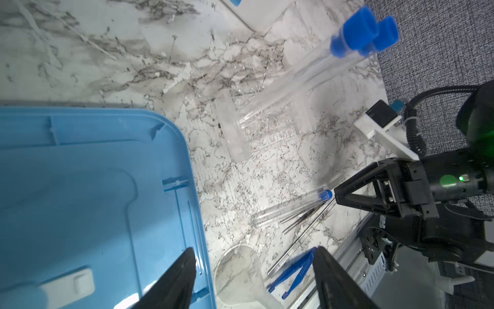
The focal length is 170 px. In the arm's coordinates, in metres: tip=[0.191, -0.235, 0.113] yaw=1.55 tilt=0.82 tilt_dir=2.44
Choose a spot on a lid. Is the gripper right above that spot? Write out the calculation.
Lid: at (100, 211)
Spot straight below the gripper: (199, 225)
Error right in the picture ≈ -0.078 m
Error up in the picture ≈ 0.018 m
Picture right, in the arm's axes = (cos(yaw), sin(yaw)) = (cos(1.55), sin(1.55)) = (0.021, 1.000)
Picture up, in the arm's axes = (-sin(yaw), cos(yaw)) = (-1.000, 0.021)
Move = error right × picture right + error up × picture up = -0.078 × (0.021, 1.000) + 0.018 × (-1.000, 0.021) = (-0.020, -0.078) m
Goal = tip + move = (0.191, -0.235) + (-0.020, -0.078) = (0.171, -0.313) m
Length of the move = √((-0.020)² + (-0.078)²) = 0.081 m
Lined up (within 0.02 m)? 0.081 ≥ 0.02, so no
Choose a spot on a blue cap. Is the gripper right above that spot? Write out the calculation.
Blue cap: at (359, 31)
Spot straight below the gripper: (199, 225)
Error right in the picture ≈ 0.031 m
Error up in the picture ≈ 0.108 m
Picture right, in the arm's axes = (cos(yaw), sin(yaw)) = (cos(1.55), sin(1.55)) = (0.021, 1.000)
Picture up, in the arm's axes = (-sin(yaw), cos(yaw)) = (-1.000, 0.021)
Move = error right × picture right + error up × picture up = 0.031 × (0.021, 1.000) + 0.108 × (-1.000, 0.021) = (-0.107, 0.033) m
Goal = tip + move = (0.191, -0.235) + (-0.107, 0.033) = (0.084, -0.202) m
Length of the move = √((-0.107)² + 0.033²) = 0.112 m
Lined up (within 0.02 m)? 0.112 ≥ 0.02, so no
